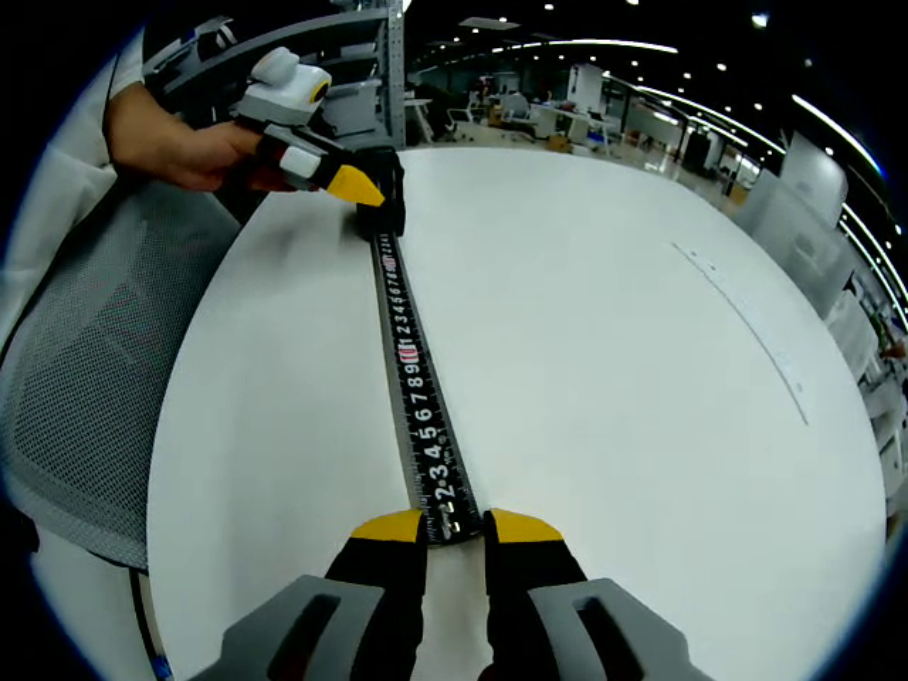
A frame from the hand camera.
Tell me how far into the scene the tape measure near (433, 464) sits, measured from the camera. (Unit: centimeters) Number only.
13

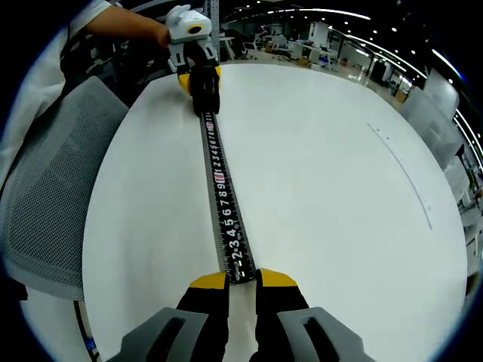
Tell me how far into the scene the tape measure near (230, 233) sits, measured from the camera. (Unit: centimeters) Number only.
14

